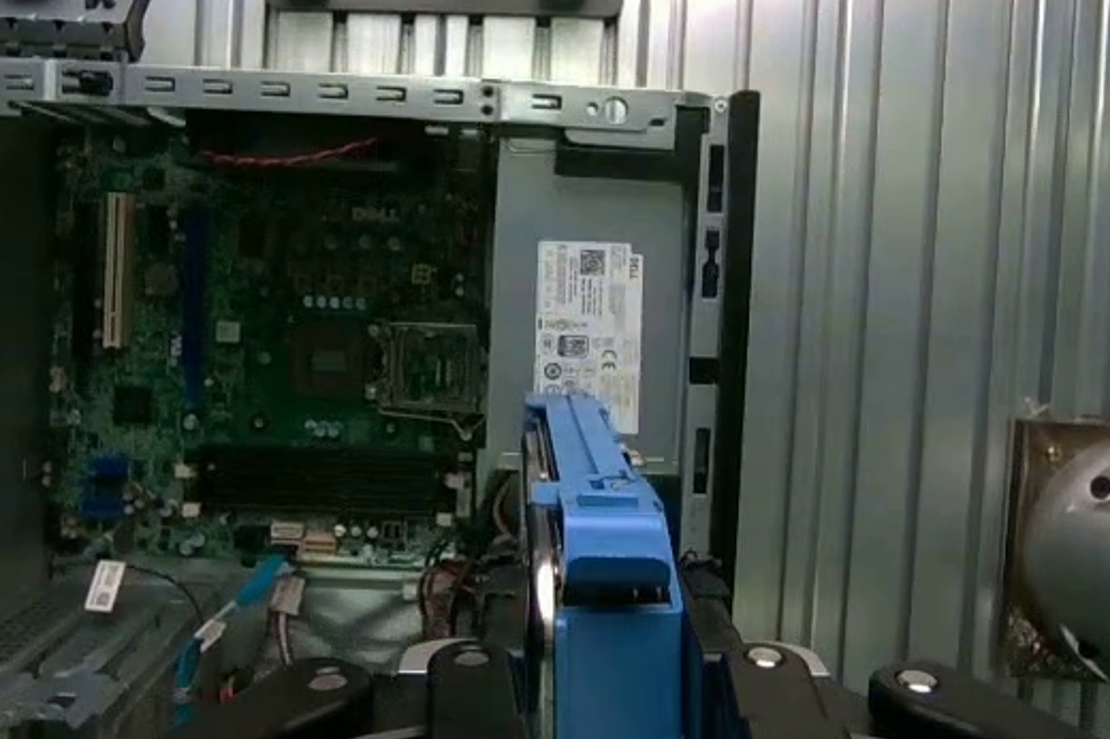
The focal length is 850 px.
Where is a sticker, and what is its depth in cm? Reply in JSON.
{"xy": [590, 282], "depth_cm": 34.1}
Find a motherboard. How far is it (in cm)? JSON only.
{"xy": [272, 329], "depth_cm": 47.6}
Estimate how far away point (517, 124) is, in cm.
32.6
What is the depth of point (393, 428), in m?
0.479
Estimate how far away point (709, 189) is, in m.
0.332
